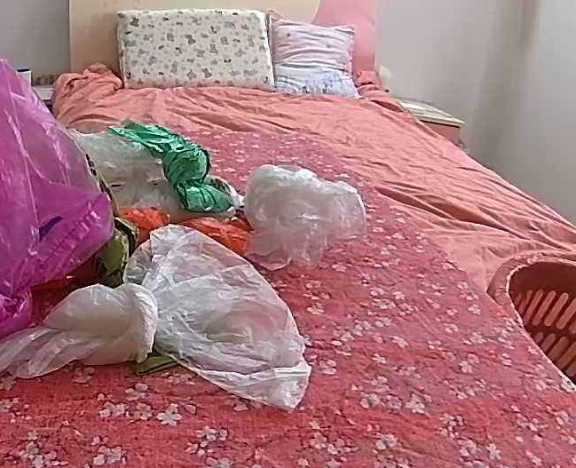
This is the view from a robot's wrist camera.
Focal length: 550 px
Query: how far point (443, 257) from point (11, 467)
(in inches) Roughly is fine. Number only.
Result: 12
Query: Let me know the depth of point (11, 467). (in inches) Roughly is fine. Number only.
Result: 6
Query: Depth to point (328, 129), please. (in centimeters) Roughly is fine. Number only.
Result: 190
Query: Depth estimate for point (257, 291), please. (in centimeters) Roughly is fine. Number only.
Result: 25
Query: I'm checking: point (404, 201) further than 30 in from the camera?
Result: Yes.
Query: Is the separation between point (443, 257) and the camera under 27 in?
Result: Yes.
